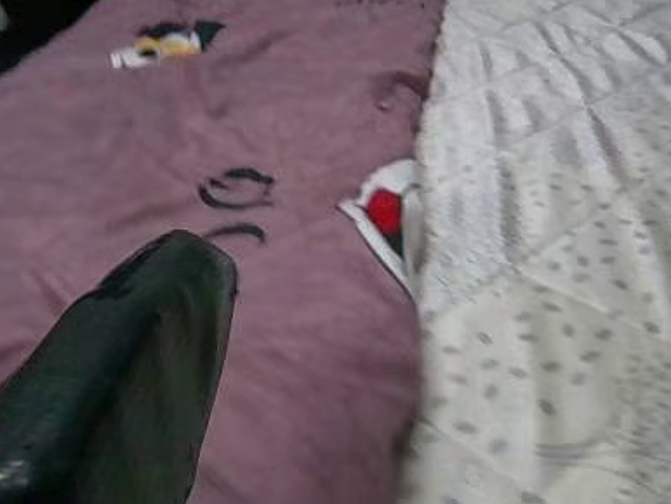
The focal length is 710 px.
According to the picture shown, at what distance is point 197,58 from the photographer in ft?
2.168

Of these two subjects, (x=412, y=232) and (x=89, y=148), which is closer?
(x=412, y=232)

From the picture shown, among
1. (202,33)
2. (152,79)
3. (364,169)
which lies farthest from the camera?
(202,33)

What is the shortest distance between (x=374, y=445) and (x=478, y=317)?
0.404 feet

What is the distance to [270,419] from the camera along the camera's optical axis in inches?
8.60

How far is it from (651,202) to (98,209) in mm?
320

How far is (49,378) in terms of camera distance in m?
0.066

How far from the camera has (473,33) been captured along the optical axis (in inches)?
27.50

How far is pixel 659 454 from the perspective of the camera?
0.252 metres

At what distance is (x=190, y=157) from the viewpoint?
472 mm

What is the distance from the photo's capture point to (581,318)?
32.2 centimetres

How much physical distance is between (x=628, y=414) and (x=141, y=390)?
0.246 metres

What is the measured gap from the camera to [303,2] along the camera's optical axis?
78.0cm

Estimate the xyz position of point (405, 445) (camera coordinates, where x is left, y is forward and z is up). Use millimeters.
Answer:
(-28, 276, -75)

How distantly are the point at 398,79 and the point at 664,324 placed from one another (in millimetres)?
301

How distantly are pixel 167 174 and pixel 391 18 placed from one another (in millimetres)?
343

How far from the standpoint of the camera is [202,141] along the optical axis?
1.606 ft

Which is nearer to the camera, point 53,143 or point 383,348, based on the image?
point 383,348

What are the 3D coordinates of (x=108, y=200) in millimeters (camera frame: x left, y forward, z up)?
(132, 435, 30)

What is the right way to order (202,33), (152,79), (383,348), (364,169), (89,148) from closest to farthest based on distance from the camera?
(383,348) < (364,169) < (89,148) < (152,79) < (202,33)

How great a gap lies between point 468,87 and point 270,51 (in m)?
0.188

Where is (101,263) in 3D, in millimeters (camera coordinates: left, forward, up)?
(117, 377, -6)
